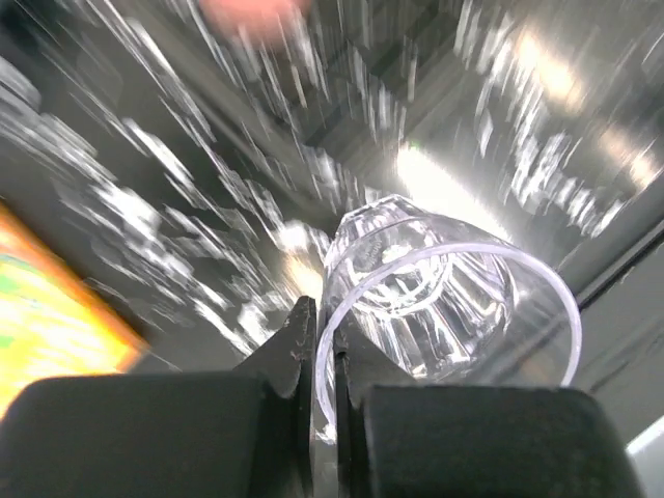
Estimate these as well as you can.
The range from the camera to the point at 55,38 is 33.2 centimeters.
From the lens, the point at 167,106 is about 33.6 centimeters away.
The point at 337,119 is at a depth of 33.3 centimeters.
